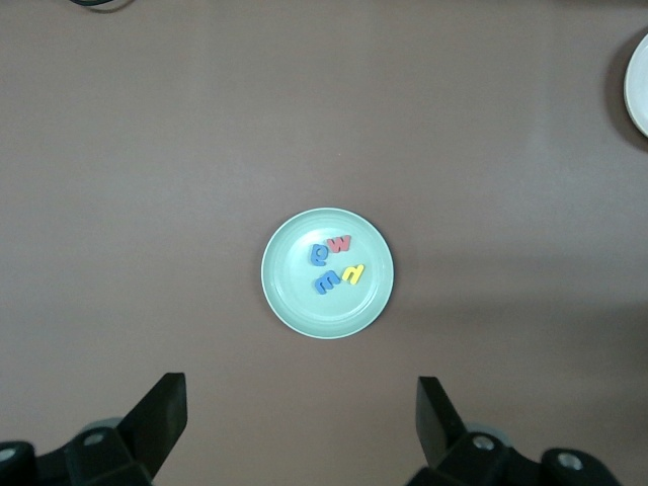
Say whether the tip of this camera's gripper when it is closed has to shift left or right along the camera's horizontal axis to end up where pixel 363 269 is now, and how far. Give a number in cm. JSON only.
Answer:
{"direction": "right", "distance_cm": 6.7}

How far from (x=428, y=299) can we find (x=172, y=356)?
16.60 inches

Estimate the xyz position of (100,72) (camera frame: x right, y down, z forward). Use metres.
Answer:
(-0.355, -0.274, 0.610)

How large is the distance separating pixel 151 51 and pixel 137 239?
0.295 m

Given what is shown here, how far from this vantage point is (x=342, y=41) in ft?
1.950

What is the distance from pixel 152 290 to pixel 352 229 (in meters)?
0.335

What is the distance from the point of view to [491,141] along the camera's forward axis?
0.596m

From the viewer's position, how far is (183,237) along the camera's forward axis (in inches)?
24.47

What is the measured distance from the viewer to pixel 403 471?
634mm

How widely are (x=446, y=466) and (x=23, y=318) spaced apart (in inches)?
29.87

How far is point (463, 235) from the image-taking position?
0.607 m

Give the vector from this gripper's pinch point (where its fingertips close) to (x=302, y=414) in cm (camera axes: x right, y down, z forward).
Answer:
(-3.0, 20.9, 46.9)

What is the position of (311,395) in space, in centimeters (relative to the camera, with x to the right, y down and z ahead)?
(-2.6, 23.9, 63.1)

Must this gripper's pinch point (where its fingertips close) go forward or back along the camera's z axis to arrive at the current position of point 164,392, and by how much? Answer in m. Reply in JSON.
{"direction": "back", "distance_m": 0.028}

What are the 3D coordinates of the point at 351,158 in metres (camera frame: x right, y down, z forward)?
(0.038, -0.137, 0.605)

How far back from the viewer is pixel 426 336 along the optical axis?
2.030ft

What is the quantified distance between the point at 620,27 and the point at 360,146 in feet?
1.379

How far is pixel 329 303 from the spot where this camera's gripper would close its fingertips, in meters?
0.451

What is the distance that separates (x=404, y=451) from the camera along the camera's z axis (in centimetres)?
63.2

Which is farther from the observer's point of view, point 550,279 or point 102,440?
point 550,279

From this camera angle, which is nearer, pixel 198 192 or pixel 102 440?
pixel 102 440

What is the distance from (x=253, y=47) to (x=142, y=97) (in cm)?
19.1

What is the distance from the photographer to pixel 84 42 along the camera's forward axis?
60.7 cm

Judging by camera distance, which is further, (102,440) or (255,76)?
(255,76)

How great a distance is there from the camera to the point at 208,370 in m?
0.634
